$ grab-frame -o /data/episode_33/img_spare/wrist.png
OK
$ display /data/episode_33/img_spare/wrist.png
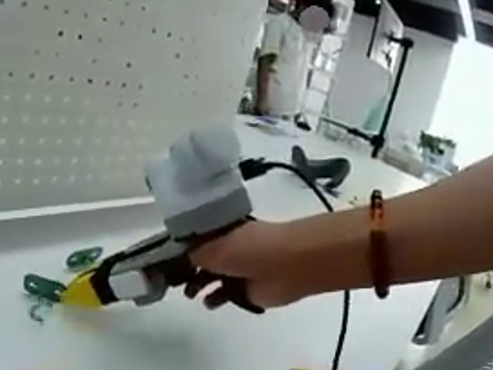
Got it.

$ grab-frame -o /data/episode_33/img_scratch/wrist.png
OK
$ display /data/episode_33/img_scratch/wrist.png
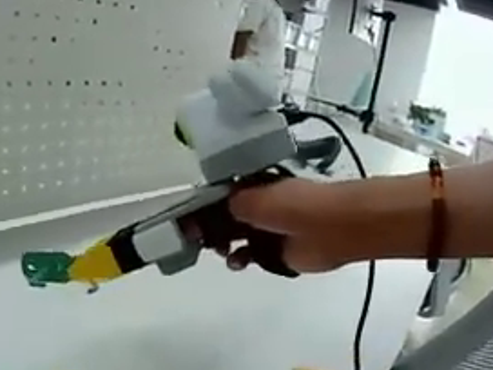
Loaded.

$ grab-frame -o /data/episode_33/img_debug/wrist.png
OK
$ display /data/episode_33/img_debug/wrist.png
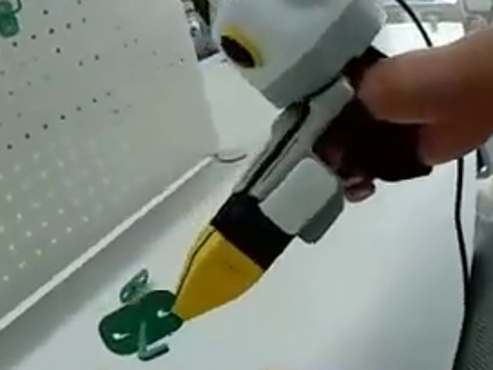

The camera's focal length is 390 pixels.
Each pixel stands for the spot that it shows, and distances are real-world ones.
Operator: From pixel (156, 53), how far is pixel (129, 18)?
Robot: roughly 69mm
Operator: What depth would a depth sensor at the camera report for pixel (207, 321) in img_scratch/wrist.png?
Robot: roughly 352mm
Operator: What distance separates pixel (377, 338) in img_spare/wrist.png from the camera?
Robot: roughly 426mm
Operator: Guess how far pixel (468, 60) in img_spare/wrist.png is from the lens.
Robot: roughly 4781mm
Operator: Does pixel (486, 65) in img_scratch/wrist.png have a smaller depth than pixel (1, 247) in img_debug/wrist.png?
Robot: no
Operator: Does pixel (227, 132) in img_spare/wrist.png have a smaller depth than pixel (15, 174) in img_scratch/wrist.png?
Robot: yes
